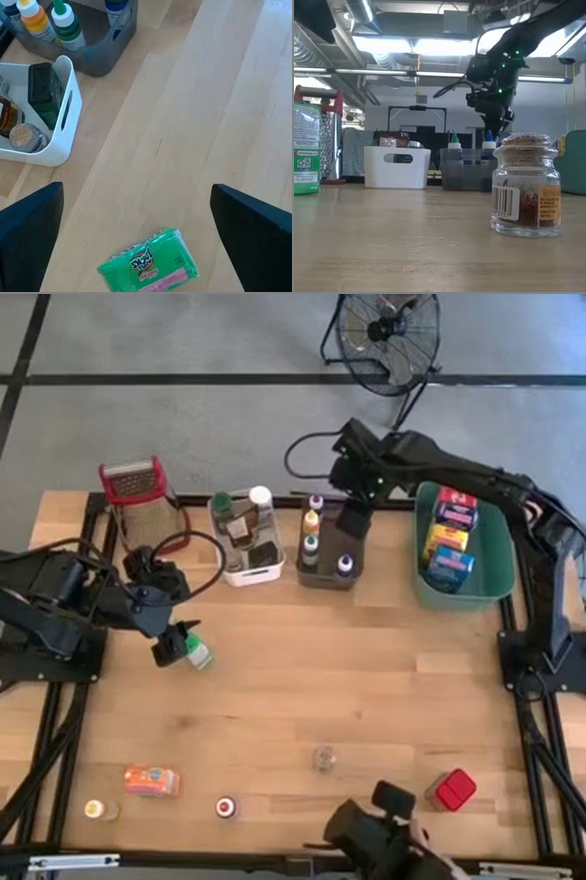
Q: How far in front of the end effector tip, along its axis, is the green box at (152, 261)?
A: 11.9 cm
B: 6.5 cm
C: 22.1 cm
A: B: 6.5 cm
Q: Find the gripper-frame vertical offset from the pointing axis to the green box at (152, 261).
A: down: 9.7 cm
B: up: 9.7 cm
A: A: down: 9.7 cm
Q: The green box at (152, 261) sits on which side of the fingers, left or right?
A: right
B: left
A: A: right
